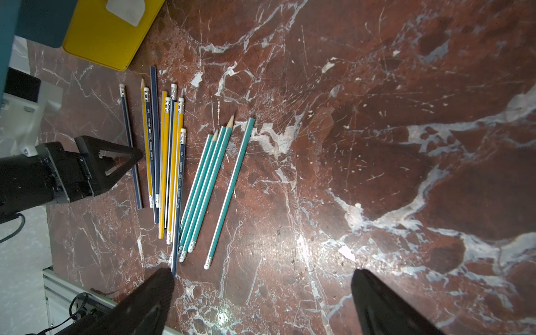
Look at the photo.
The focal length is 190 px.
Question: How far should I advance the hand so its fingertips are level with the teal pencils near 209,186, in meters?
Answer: 0.137

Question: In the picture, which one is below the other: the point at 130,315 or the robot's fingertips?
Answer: the point at 130,315

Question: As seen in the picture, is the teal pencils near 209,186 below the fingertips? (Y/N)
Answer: N

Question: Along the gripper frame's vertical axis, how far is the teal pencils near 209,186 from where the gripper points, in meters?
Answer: 0.035 down

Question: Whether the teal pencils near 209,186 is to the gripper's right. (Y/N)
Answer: N

